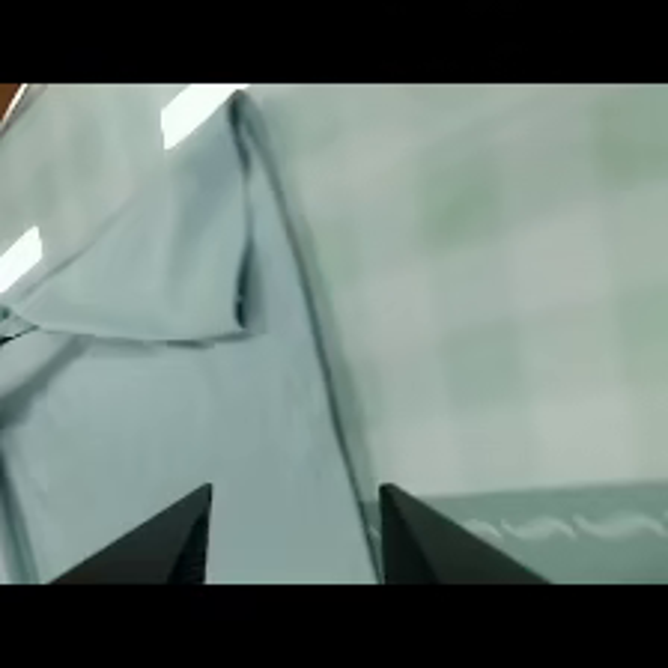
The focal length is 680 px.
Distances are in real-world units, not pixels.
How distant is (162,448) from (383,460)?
0.202 meters

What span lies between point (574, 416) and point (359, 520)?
13.8 centimetres

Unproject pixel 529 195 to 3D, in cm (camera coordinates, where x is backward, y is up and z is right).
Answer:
(-27.1, 7.0, 9.5)

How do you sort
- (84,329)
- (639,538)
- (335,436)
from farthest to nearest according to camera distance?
(84,329) > (335,436) > (639,538)

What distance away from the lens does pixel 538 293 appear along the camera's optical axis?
0.902 feet

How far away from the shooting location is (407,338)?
1.072 feet

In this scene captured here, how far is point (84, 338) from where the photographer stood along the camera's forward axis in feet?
1.813

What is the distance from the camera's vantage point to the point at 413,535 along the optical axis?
160 millimetres

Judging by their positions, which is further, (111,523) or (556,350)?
(111,523)

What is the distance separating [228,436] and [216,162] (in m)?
0.170

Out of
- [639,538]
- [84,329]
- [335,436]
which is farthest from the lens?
[84,329]

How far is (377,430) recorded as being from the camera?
1.146 feet

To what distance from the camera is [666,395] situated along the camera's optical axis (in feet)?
0.805

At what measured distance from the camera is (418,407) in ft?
1.077

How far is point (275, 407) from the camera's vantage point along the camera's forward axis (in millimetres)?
403

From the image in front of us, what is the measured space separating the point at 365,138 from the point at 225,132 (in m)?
0.105

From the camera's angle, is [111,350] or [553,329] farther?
[111,350]

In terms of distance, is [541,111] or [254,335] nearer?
[541,111]

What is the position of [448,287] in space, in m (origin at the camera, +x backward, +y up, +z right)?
(-0.306, 0.037, 0.071)

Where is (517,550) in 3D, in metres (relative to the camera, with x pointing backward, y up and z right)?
(-0.301, -0.079, 0.100)

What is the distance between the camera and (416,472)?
336 mm

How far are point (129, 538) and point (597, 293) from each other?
19.6cm

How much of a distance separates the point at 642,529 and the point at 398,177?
180 mm
